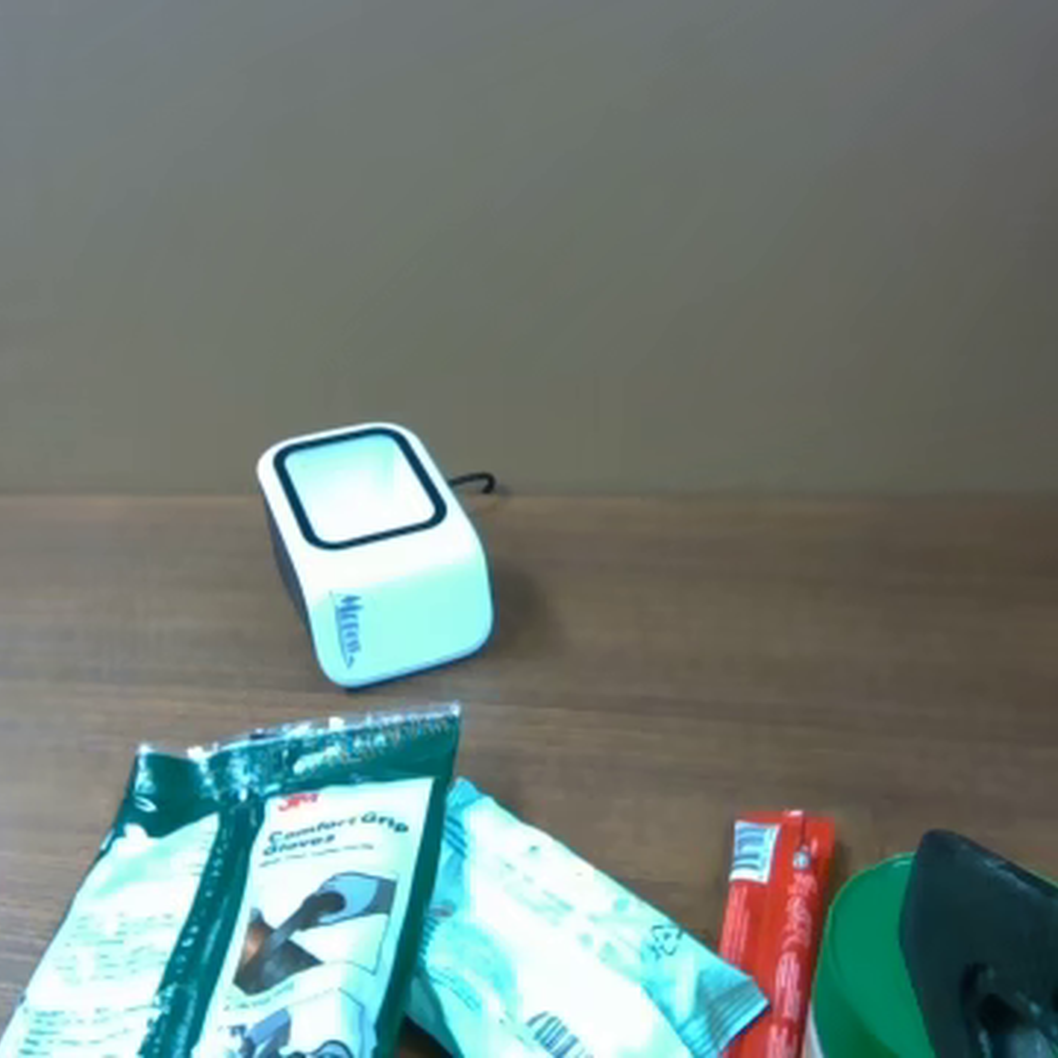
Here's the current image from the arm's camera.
Suppose a lens blur is added that grows stronger with distance from the camera. Which of the white square scanner or the packet at [233, 950] would be less blurred? -> The packet
If the lens is focused on the white square scanner, should I tell the photographer to turn the focus nearer or farther to sharpen the packet at [233, 950]? -> Nearer
Suppose the packet at [233, 950] and a cup placed at the exact middle of the image trade positions. Which way does the packet at [233, 950] travel, right or left? -> Right
